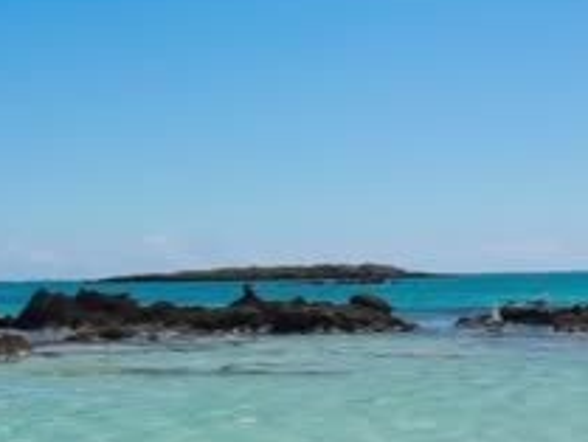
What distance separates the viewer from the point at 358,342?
40.3 metres

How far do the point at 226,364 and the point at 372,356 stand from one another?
4.58m

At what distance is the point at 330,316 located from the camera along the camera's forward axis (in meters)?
46.8

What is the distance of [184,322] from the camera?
4681 centimetres

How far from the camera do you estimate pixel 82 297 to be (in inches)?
1957

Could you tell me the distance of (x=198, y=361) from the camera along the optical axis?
31188 mm

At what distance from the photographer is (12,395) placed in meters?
22.2

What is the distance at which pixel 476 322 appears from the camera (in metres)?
50.8

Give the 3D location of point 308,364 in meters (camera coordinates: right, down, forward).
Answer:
(0.30, 3.26, 30.54)

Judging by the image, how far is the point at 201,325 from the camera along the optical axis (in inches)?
1826

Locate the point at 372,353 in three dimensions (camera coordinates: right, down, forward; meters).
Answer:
(1.97, 3.38, 34.52)

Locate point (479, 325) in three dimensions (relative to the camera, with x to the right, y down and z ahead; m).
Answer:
(6.61, 3.78, 49.37)

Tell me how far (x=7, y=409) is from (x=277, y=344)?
19.4 meters

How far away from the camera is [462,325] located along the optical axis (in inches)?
1948
